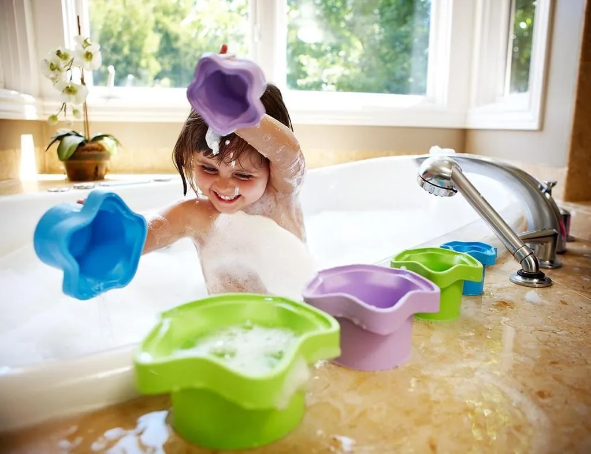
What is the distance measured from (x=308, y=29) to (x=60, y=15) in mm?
1061

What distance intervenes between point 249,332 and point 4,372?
0.21 metres

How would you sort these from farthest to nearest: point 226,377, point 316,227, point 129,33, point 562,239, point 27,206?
point 129,33, point 316,227, point 27,206, point 562,239, point 226,377

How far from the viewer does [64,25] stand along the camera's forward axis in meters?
1.99

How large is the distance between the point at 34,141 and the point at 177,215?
126cm

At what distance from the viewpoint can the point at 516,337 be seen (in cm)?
59

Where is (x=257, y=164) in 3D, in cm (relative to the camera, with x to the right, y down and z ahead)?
(-7, -12, 94)

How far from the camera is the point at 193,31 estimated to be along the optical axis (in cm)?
217

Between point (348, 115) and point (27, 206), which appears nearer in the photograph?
point (27, 206)

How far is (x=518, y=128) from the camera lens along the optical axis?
1772mm

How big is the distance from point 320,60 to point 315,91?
0.14m

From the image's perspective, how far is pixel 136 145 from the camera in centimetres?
209

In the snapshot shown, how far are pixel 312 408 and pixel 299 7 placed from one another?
7.03 feet

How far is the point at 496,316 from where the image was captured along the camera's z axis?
65cm

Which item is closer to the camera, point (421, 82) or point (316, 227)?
point (316, 227)

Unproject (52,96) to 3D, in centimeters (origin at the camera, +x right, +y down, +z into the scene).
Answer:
(-101, -54, 200)

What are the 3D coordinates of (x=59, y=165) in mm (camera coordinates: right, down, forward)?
(-1004, -261, 2043)

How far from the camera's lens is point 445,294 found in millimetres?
612

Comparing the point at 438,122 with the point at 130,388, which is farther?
the point at 438,122

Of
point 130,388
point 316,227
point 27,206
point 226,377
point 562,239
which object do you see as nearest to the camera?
point 226,377

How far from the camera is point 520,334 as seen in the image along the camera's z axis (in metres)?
0.59

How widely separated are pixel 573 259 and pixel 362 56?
1.64 metres

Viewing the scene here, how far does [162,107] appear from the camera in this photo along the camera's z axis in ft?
6.73
